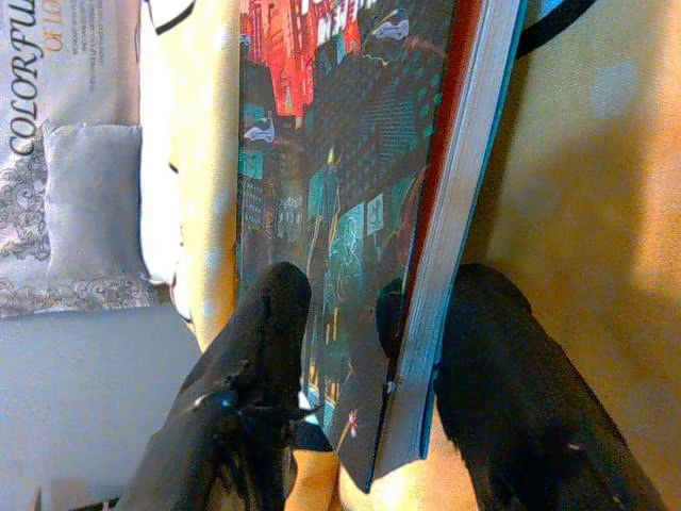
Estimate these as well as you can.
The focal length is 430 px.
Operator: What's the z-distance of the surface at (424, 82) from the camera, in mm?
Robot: about 81 mm
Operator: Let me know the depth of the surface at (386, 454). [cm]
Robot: about 9.7 cm
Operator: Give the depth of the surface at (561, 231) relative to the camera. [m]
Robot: about 0.084 m
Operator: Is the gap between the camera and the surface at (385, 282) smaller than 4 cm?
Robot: no
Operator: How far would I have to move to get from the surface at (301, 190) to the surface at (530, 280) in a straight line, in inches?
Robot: about 3.5 in
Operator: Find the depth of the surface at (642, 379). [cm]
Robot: about 7.6 cm
